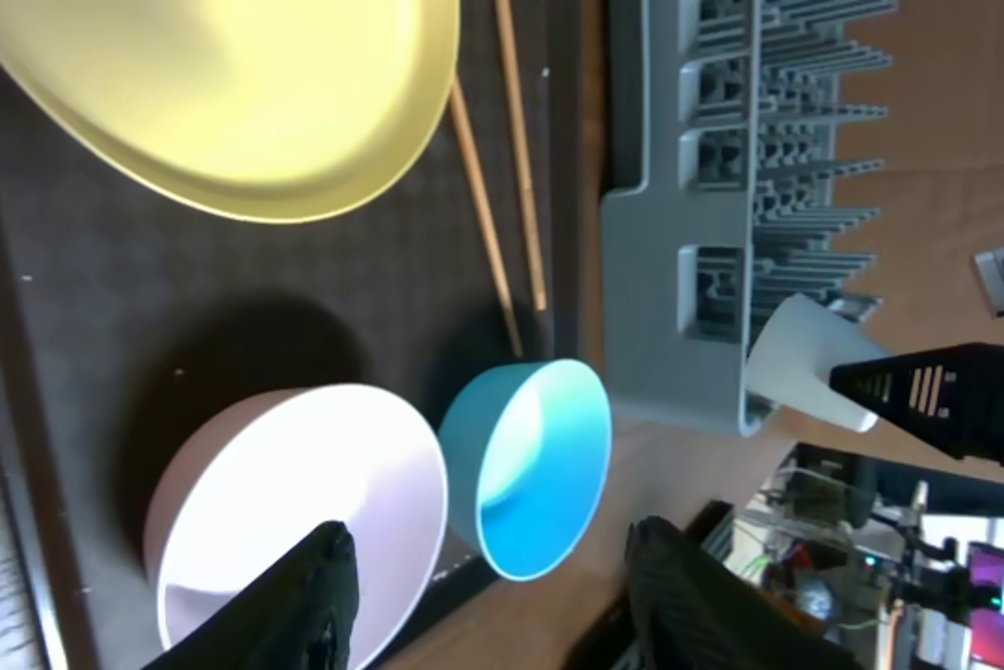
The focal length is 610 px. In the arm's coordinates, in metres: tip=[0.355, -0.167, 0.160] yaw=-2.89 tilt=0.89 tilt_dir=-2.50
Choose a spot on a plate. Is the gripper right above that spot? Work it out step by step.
Plate: at (240, 93)
Where the gripper would land: (115, 382)
Error right in the image: about 0.047 m
Error up in the image: about 0.100 m
Image right, in the arm's axes = (cos(yaw), sin(yaw)) = (cos(-2.89), sin(-2.89)) = (-0.969, -0.249)
Image up, in the arm's axes = (-sin(yaw), cos(yaw)) = (0.249, -0.969)
Move = error right * image right + error up * image up = 0.047 * (-0.969, -0.249) + 0.100 * (0.249, -0.969) = (-0.021, -0.109) m
Target = tip + move = (0.355, -0.167) + (-0.021, -0.109) = (0.334, -0.276) m
Distance to move = sqrt((-0.021)^2 + (-0.109)^2) = 0.111 m
Lined up (within 0.02 m)? 0.111 >= 0.02, so no
